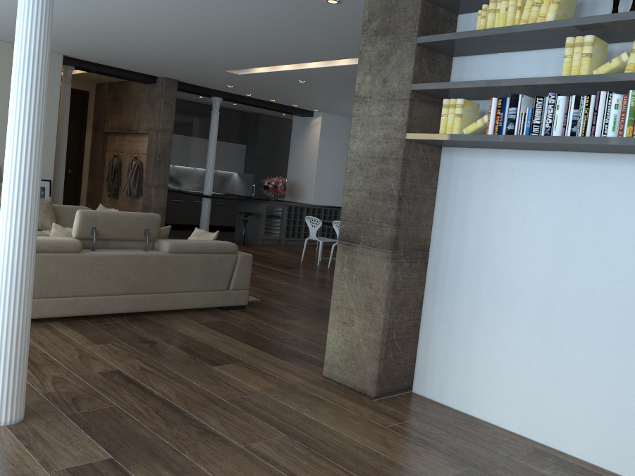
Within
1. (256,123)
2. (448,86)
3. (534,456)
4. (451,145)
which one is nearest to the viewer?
(534,456)

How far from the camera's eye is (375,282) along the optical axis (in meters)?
4.18

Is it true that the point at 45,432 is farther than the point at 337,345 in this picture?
No

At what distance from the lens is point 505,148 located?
387 cm

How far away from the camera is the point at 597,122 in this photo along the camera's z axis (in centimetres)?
315

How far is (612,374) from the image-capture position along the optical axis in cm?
342

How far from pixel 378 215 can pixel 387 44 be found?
1.15 m

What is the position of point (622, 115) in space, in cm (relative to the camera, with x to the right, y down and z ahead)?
(152, -61, 308)

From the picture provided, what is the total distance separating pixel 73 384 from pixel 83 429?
693mm

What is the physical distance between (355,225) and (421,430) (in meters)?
1.42

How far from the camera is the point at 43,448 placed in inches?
118

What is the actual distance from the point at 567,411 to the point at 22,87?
11.2ft

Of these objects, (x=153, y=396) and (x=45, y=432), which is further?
(x=153, y=396)

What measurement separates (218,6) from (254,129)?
9.60 metres

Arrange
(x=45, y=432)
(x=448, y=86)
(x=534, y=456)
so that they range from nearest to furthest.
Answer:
(x=45, y=432), (x=534, y=456), (x=448, y=86)

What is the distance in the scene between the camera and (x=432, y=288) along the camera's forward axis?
4331mm

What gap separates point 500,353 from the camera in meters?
3.93

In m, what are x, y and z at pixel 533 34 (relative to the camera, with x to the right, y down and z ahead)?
(1.21, -1.14, 3.46)

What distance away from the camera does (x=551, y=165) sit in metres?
3.71

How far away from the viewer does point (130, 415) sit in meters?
3.52

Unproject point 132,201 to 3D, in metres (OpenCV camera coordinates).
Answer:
(-3.59, -0.71, 12.20)

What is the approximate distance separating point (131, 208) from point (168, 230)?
6339 mm

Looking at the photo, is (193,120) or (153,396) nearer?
(153,396)
